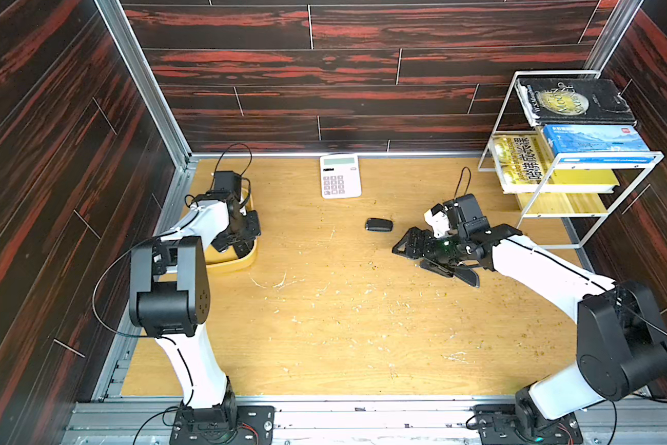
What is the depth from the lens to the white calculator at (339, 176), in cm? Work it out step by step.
Edge pixels: (320, 176), (358, 176)
Physical span: about 11.7 cm
Span in the image = 358 - 320 = 38 px
Focal length: about 380 px
Distance from the camera = focal length * physical span / span in the image = 380 * 11.7 / 38 = 117.0 cm
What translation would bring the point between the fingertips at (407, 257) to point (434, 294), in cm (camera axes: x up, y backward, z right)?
-9.7, -4.2, 7.6
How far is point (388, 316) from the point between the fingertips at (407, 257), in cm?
14.8
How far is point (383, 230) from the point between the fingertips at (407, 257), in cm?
17.5
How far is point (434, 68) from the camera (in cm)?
100.6
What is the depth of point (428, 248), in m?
0.794
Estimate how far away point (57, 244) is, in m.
0.731
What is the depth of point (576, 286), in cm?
49.6
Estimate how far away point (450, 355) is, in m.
0.843
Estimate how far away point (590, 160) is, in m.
0.752
